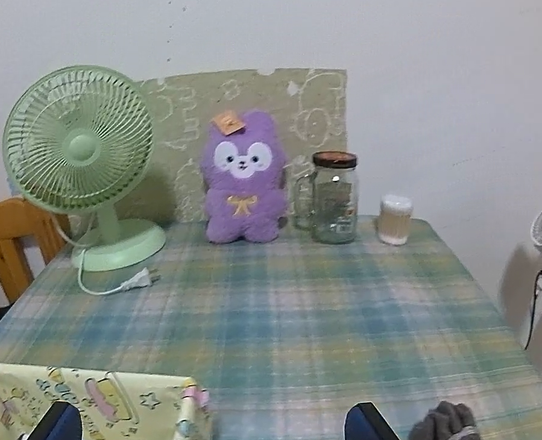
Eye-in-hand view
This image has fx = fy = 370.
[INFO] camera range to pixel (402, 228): 58.9cm
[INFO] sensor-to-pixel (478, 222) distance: 71.6cm
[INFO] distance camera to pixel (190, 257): 56.6cm
